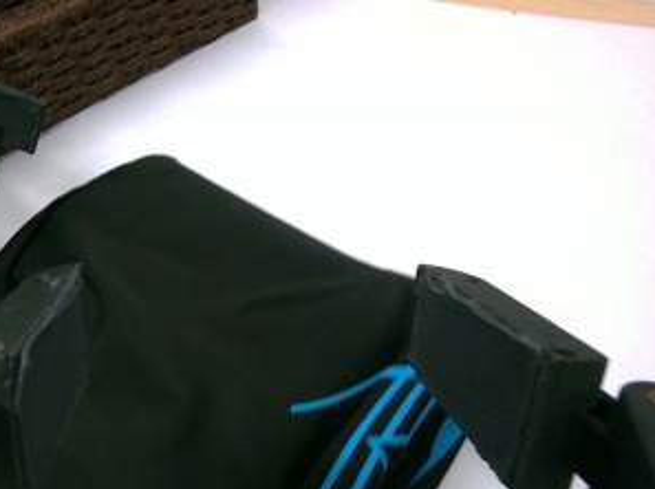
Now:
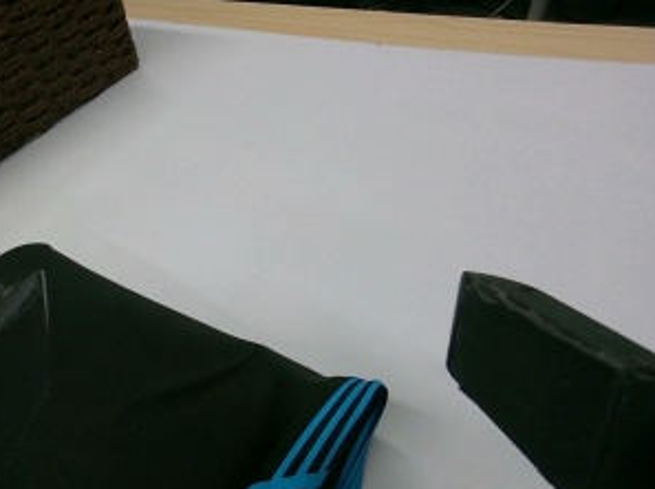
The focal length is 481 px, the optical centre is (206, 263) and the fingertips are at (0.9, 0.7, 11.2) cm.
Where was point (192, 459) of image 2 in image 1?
[312, 352]
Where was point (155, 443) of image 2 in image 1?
[275, 335]
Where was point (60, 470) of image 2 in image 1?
[186, 346]
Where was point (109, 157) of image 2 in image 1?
[225, 95]
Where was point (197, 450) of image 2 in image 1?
[316, 345]
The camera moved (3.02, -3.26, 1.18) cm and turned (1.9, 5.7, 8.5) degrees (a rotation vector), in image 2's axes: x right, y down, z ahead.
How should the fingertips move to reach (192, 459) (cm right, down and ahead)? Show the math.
In image 1: (312, 352)
Lens distortion: small
Corrected for the turn = (312, 352) rotated by (-1.9, -5.7, -8.5) degrees = (276, 354)
Parallax in y = 354 - 459 = -105 px
Pixels from centre = 354 - 263 = 91 px
Depth = (focal length × move down - pixels from centre × move ahead) / parallax = (481 × (-3.26) - 91 × 1.18) / (-105) = (-1568.06 - 107.38) / (-105) = -1675.44 / (-105) = 16.0 cm
Right of the camera = (x - centre x) × depth / focal length = (192 - 206) × 16.0 / 481 = -0.5 cm
Down from the camera = (y - centre y) × depth / focal length = (459 - 263) × 16.0 / 481 = 6.5 cm
From the fingertips = (right, down, depth) - fingertips = (-0.5, 6.5, 16.0) - (0.9, 0.7, 11.2) = (-1.4, 5.8, 4.8) cm
Between the fingers? no
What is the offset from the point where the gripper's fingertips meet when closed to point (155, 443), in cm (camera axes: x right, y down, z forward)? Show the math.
In image 1: (275, 335)
Lens distortion: small
Corrected for the turn = (275, 335) rotated by (-1.9, -5.7, -8.5) degrees = (238, 343)
Parallax in y = 343 - 443 = -100 px
Pixels from centre = 343 - 263 = 80 px
Depth = (focal length × move down - pixels from centre × move ahead) / parallax = (481 × (-3.26) - 80 × 1.18) / (-100) = (-1568.06 - 94.4) / (-100) = -1662.46 / (-100) = 16.6 cm
Right of the camera = (x - centre x) × depth / focal length = (155 - 206) × 16.6 / 481 = -1.8 cm
Down from the camera = (y - centre y) × depth / focal length = (443 - 263) × 16.6 / 481 = 6.2 cm
From the fingertips = (right, down, depth) - fingertips = (-1.8, 6.2, 16.6) - (0.9, 0.7, 11.2) = (-2.7, 5.5, 5.4) cm
Between the fingers? no
